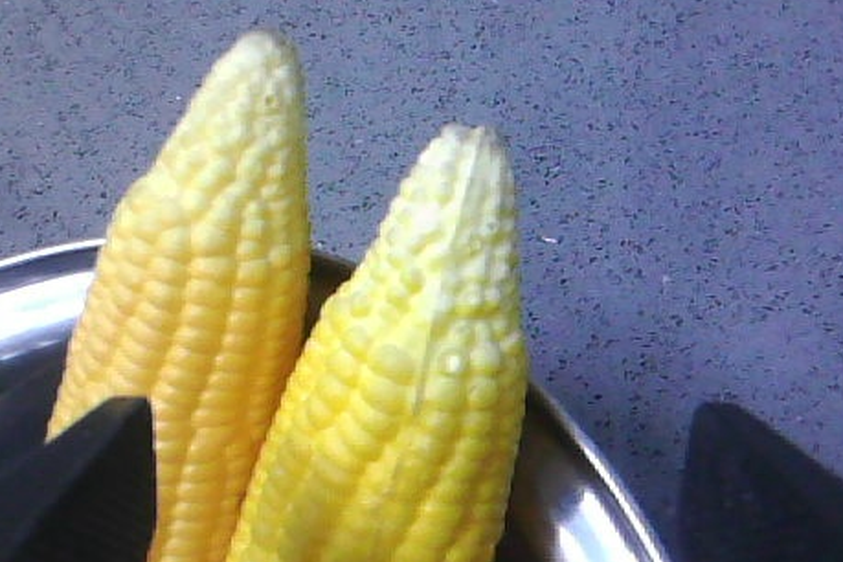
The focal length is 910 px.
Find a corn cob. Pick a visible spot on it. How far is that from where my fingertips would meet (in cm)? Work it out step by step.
Where the fingertips would meet: pixel (425, 465), depth ≈ 12.0 cm
Corn cob: pixel (191, 322), depth ≈ 16.6 cm
Forward = object depth - fingertip depth = 16.6 - 12.0 = 4.6 cm
Right of the fingertips ≈ -4.3 cm
Down from the fingertips ≈ -1.5 cm
Total distance = √(forward² + right² + down²) = √(4.6² + (-4.3)² + (-1.5)²) = 6.5 cm
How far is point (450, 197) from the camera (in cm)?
15.1
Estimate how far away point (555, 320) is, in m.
0.332
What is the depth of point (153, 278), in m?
0.166
